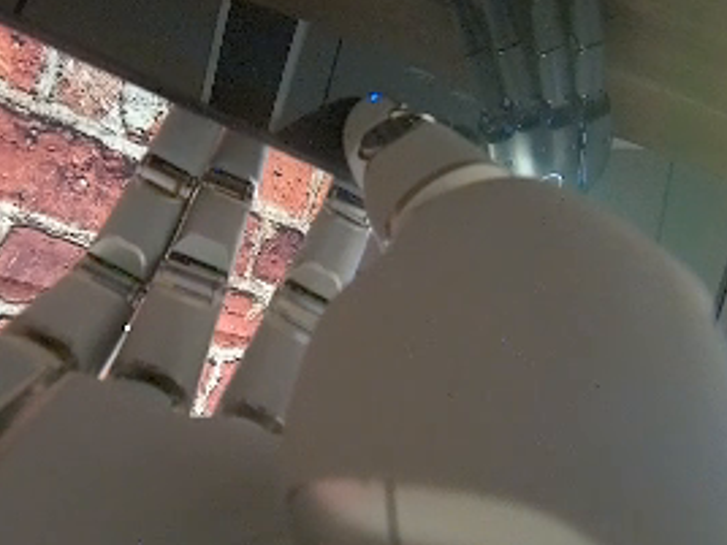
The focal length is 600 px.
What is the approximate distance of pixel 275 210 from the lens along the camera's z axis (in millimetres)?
592

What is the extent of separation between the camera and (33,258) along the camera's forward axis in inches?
16.54

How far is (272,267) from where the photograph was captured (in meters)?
0.611

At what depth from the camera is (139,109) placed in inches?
17.43

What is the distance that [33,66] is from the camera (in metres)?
0.377

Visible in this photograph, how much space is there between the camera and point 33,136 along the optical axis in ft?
1.281

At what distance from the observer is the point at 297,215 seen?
2.027ft
